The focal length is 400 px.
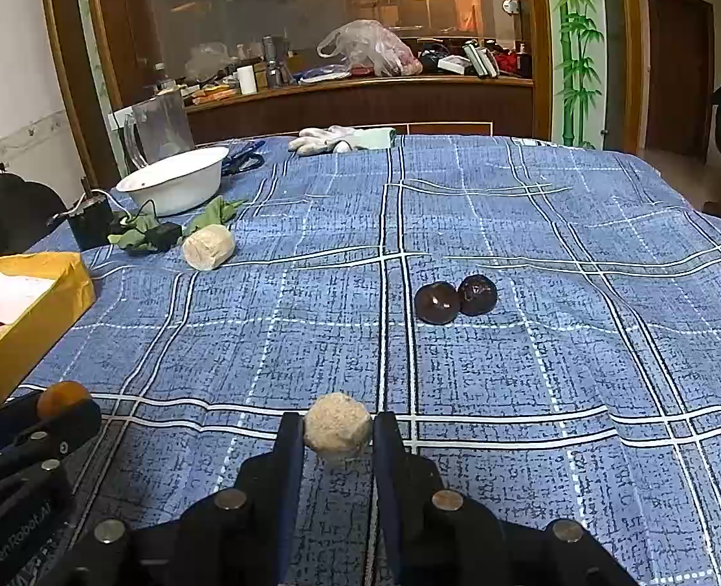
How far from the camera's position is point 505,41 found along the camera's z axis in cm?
82.6

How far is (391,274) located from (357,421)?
17.7 cm

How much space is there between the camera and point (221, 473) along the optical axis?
0.521 feet

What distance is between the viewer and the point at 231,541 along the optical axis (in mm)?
62

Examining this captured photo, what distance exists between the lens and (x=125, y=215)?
1.371 feet

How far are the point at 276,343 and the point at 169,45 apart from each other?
4.436 feet

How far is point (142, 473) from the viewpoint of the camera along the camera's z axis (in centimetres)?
15.9

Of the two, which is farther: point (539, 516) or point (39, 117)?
point (39, 117)

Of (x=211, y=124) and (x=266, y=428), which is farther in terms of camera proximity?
(x=211, y=124)

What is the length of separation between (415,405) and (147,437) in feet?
0.46

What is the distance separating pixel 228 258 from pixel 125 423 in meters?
0.18

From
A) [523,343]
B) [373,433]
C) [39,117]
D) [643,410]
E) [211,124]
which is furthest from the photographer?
[39,117]

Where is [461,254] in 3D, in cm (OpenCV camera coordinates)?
(7.8, -3.1, 30.1)

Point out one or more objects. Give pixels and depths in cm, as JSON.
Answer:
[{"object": "beige ball", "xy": [338, 429], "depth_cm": 11.2}]

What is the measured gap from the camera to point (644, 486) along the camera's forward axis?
0.13 metres

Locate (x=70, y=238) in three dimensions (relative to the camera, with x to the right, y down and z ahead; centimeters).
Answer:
(-39.3, -8.3, 43.7)

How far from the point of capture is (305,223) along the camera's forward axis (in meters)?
0.36

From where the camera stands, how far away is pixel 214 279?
0.29 meters
